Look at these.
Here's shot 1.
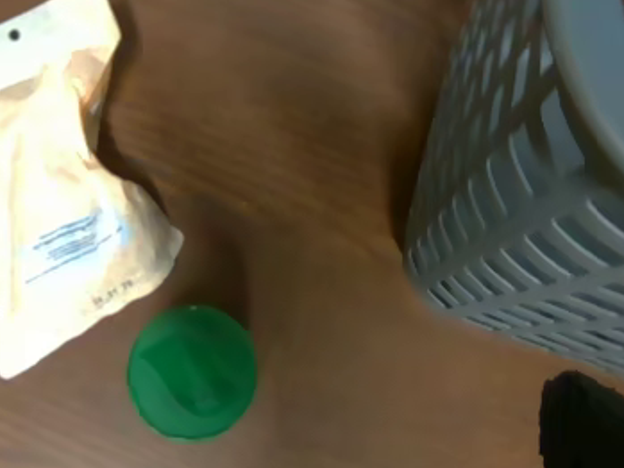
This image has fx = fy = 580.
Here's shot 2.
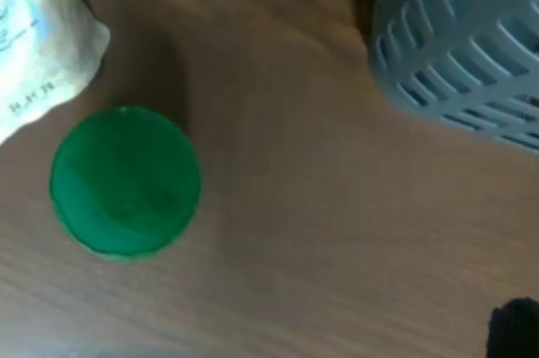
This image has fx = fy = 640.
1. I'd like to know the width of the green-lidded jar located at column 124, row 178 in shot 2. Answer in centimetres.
6.5
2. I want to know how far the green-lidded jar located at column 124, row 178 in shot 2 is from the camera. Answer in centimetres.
27.4
